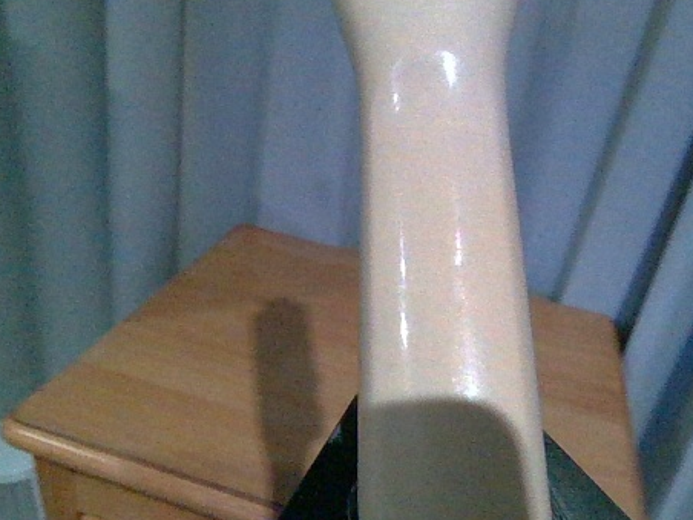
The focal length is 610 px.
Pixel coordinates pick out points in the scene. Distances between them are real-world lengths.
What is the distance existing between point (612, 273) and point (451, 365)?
25.20 inches

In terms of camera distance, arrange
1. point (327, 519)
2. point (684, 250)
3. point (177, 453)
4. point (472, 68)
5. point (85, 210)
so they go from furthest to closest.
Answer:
point (85, 210), point (684, 250), point (177, 453), point (472, 68), point (327, 519)

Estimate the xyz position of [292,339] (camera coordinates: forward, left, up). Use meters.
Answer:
(0.576, 0.050, -0.075)

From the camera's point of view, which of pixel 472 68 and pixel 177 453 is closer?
pixel 472 68

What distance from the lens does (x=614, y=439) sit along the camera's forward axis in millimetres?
518

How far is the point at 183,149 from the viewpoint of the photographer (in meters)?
0.736

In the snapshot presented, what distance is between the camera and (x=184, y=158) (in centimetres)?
74.1

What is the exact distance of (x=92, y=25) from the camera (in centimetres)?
67.5

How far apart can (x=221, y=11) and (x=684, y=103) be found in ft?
1.540

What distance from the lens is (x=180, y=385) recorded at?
508 mm

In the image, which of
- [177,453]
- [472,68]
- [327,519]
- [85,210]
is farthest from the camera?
[85,210]

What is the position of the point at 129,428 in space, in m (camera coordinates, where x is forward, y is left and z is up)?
(0.461, 0.162, -0.127)

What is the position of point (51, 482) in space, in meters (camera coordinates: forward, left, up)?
(0.464, 0.221, -0.168)

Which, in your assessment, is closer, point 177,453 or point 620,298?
point 177,453

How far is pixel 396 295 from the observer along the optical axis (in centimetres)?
7.8

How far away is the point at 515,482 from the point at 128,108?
0.688 metres

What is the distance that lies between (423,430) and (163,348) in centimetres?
51.2

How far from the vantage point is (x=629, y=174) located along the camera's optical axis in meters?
0.602

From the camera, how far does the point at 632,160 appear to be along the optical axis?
59.4cm

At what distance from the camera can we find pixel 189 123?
2.357ft

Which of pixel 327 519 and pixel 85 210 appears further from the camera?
pixel 85 210

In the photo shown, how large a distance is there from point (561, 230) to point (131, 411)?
18.56 inches

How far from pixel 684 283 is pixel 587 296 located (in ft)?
0.347
